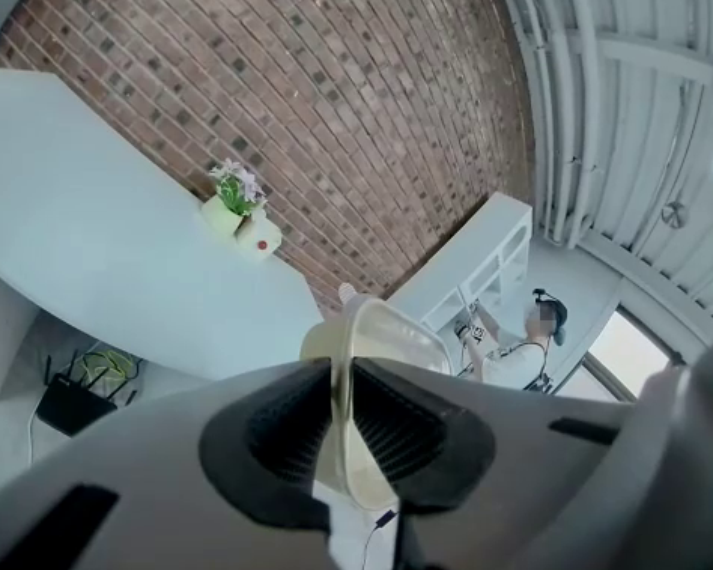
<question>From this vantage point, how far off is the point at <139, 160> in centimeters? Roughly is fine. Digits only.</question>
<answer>40</answer>
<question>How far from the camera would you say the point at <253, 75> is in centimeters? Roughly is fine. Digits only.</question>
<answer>45</answer>
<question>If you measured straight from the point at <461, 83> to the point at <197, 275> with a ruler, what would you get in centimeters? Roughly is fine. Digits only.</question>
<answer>121</answer>
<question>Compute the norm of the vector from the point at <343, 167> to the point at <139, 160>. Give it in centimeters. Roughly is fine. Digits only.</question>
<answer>67</answer>
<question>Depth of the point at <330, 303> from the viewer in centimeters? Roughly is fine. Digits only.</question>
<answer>119</answer>
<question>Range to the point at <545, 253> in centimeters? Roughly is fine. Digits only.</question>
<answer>184</answer>
